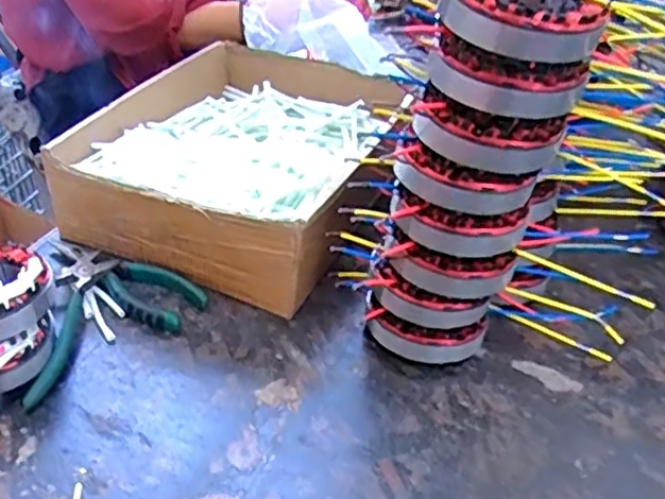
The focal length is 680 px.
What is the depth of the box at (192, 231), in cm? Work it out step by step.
Edge pixels: (41, 150), (329, 253)
True span ≈ 30.0 cm
Span in pixels = √((329 - 41)² + (253 - 150)²) = 306 px
Depth = focal length × true span / span in pixels = 680 × 30.0 / 306 = 66.7 cm
